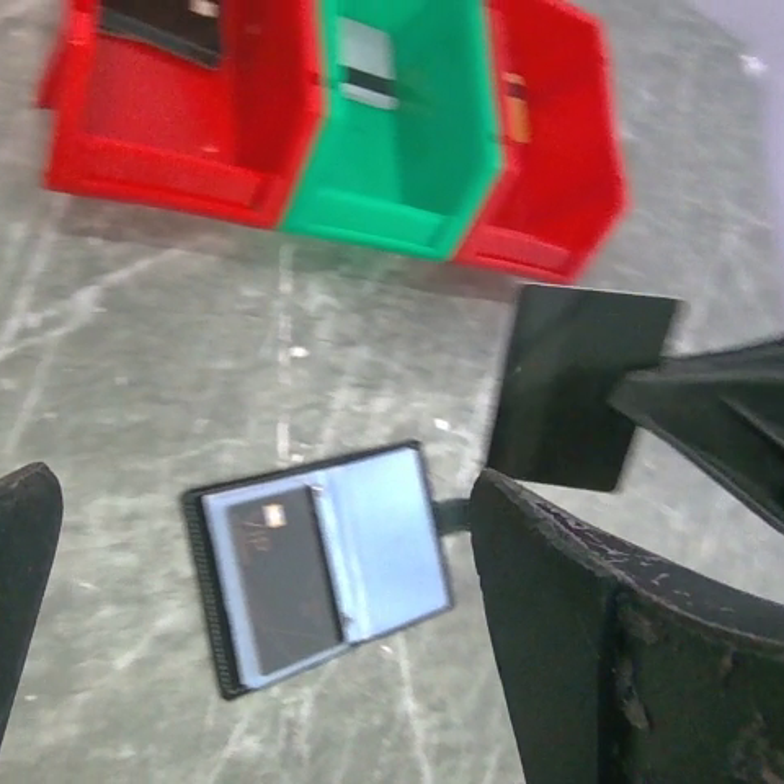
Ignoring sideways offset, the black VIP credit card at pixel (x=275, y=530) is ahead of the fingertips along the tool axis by 96 mm.
